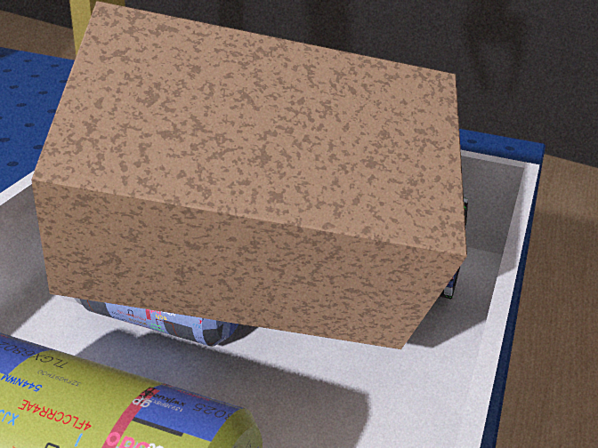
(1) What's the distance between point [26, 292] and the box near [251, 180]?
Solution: 22.4 centimeters
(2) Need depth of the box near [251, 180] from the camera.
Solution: 33.0 centimeters
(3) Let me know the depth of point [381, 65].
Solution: 38.9 centimeters
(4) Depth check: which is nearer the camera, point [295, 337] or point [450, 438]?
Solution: Point [450, 438]
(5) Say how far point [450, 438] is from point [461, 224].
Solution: 12.7 centimeters
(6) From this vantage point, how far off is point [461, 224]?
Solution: 33.9 centimeters
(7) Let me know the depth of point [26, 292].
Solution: 48.1 centimeters
